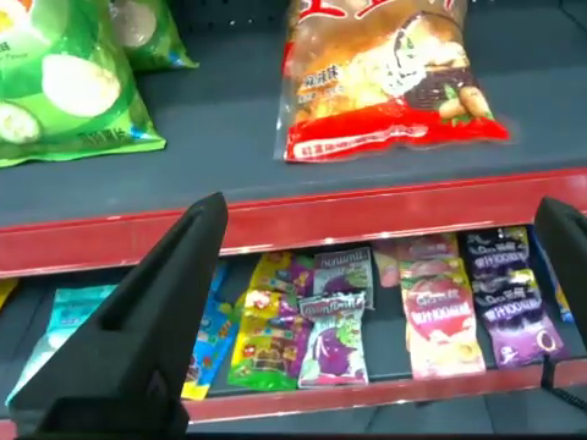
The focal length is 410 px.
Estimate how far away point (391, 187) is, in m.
0.291
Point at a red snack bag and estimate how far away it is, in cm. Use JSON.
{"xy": [387, 73], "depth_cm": 29.2}
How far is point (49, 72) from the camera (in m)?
0.298
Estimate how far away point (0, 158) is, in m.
0.330
